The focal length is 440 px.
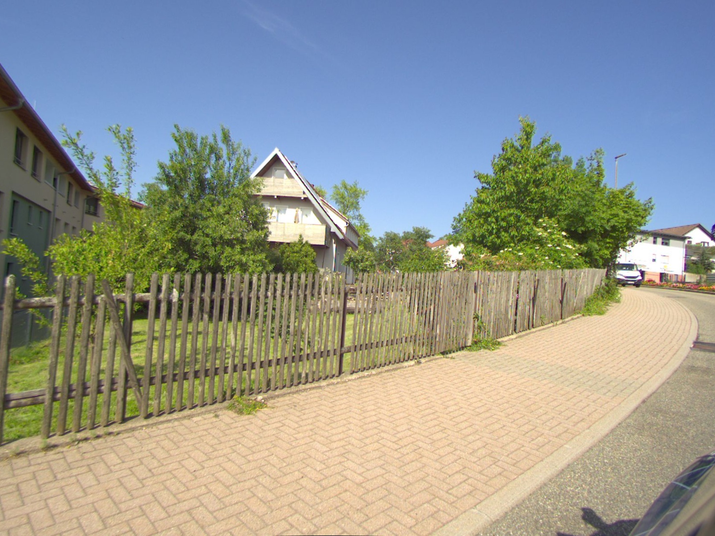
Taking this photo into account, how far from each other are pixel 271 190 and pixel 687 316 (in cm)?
2701

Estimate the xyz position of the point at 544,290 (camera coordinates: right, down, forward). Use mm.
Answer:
(4086, 468, 10031)

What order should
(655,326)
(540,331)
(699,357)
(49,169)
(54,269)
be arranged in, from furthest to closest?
1. (49,169)
2. (655,326)
3. (540,331)
4. (699,357)
5. (54,269)

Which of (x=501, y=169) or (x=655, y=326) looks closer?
(x=655, y=326)

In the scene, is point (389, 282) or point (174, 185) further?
point (174, 185)

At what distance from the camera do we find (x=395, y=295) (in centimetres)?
591

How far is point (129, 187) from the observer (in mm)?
5982

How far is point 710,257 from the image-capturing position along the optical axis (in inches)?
3230

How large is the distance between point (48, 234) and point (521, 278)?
28924 mm

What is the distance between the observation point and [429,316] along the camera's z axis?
649 cm

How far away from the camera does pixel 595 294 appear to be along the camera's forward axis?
14.2m

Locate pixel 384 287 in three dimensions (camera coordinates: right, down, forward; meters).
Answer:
(0.34, 0.25, 5.78)

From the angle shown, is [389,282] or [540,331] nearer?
[389,282]

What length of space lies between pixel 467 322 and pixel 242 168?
13.7 metres

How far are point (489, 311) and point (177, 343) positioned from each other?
6753mm

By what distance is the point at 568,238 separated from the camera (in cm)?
1502

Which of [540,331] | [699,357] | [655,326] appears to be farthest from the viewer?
[655,326]

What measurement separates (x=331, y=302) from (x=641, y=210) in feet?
47.5

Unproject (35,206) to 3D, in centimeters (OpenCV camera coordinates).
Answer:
(-1815, -334, 2386)

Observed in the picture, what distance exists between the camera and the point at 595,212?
15187 millimetres

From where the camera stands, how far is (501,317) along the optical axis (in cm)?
821

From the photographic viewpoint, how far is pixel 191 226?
56.7ft

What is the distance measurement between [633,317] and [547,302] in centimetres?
406
